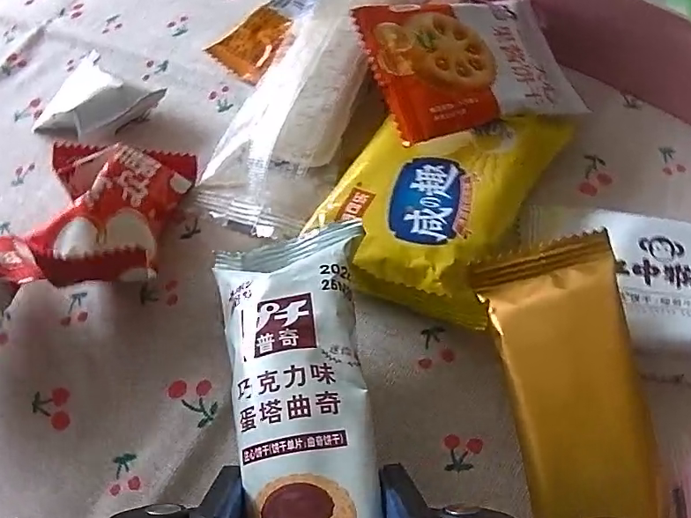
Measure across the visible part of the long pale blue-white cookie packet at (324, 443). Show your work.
Physical size ≈ 2.7 cm
Endpoints: (238, 451), (373, 439)
Size in pixels = √((373 − 238)² + (451 − 439)²) = 136 px
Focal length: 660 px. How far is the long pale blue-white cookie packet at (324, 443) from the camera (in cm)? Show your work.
Depth = focal length × physical size ÷ size in pixels = 660 × 2.7 ÷ 136 = 13.1 cm
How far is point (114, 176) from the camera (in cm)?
19.1
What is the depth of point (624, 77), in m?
0.221
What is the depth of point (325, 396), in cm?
13.3
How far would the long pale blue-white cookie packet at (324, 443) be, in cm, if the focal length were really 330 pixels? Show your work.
Depth = focal length × physical size ÷ size in pixels = 330 × 2.7 ÷ 136 = 6.6 cm
